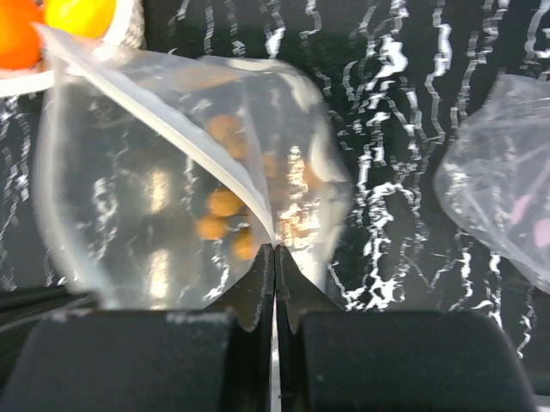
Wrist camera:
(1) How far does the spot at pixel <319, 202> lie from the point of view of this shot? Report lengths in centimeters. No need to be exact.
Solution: It's 36 centimeters away.
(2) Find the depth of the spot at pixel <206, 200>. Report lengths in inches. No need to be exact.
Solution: 15 inches from the camera.
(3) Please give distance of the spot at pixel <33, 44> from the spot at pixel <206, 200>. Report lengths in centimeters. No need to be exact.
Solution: Estimated: 22 centimeters.
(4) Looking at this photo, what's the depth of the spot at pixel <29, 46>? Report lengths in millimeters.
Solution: Maybe 308 millimeters.
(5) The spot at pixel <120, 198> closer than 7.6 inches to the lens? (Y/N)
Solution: N
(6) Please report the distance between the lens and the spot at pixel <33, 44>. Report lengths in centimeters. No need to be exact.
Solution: 31 centimeters.
